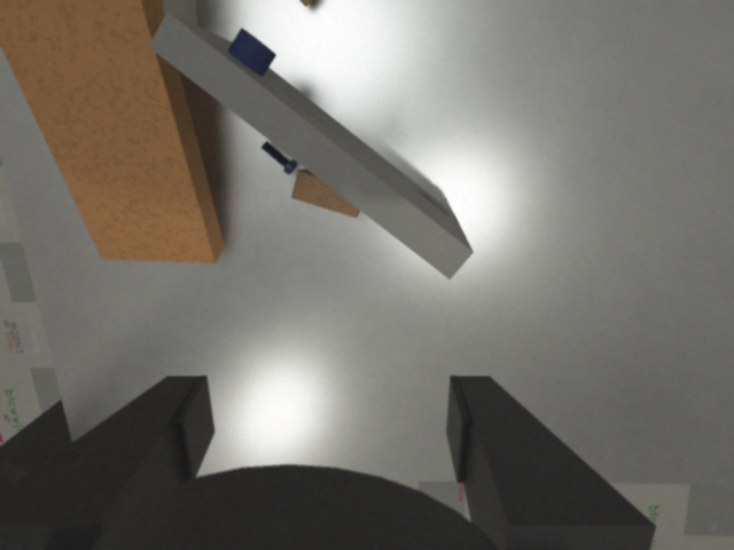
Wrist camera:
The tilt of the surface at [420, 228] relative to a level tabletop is 0 deg.
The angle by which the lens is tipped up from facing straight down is 17 deg.
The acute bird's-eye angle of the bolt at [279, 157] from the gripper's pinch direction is 40 deg.
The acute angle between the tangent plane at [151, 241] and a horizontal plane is 25 deg.
